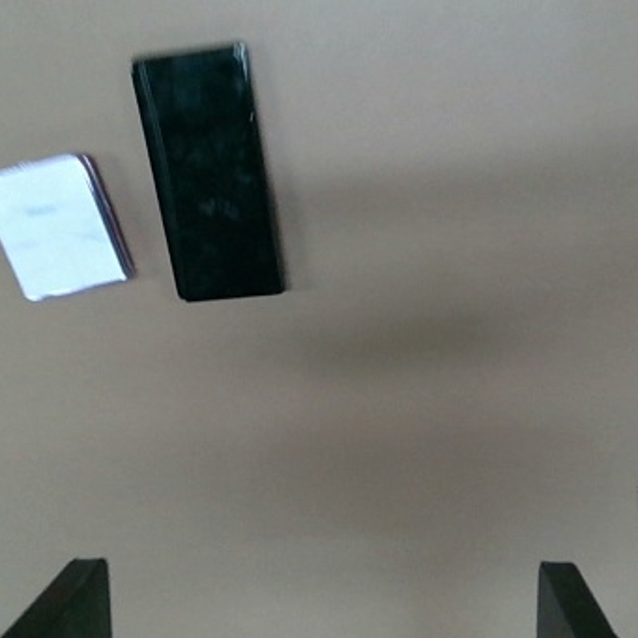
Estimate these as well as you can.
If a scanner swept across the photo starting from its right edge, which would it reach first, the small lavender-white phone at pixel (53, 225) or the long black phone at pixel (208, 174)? The long black phone
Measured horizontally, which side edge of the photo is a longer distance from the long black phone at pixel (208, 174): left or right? Right
